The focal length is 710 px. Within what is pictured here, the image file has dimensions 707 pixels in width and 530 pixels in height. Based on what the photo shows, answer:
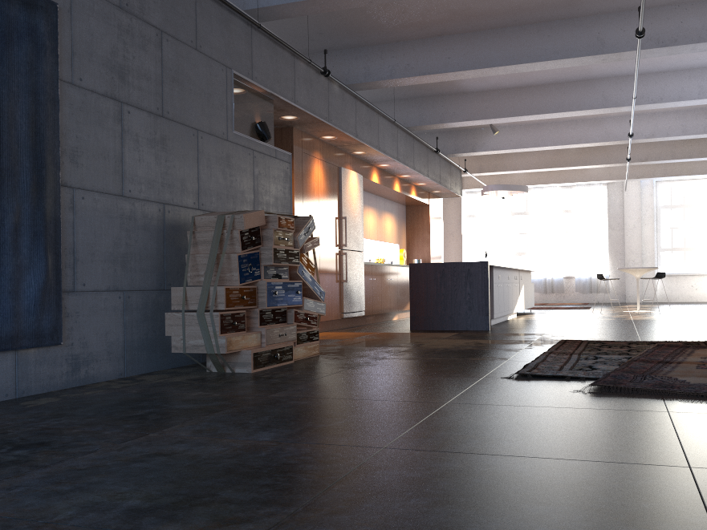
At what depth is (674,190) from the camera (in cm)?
2182

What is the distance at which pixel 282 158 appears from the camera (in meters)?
7.78

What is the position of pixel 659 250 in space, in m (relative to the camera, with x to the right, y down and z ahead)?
(9.50, -0.45, 21.92)

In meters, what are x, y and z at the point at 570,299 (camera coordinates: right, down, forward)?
(6.94, 1.10, 22.54)

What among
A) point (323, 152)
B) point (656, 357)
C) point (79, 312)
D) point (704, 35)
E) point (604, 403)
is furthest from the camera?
point (323, 152)

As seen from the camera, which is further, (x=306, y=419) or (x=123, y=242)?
(x=123, y=242)

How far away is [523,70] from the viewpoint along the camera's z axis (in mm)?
9421

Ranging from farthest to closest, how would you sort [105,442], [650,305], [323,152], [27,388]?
[650,305]
[323,152]
[27,388]
[105,442]

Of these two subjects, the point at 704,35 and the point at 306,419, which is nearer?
the point at 306,419

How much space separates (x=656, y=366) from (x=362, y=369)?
215cm

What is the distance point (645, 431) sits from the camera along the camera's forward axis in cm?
298

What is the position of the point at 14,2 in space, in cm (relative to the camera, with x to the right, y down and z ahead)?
(-204, -158, 435)

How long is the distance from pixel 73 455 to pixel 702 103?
444 inches

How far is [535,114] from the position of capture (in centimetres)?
1191

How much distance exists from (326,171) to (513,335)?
3.58 m

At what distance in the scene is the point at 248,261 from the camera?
5.62m

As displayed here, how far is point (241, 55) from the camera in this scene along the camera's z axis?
6994mm

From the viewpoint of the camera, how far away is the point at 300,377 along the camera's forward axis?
16.5ft

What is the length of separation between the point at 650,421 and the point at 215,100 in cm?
477

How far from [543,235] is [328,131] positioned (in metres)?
14.9

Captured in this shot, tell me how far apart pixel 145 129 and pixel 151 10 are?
0.96 m

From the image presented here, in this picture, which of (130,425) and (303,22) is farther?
(303,22)

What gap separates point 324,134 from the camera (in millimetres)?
9690
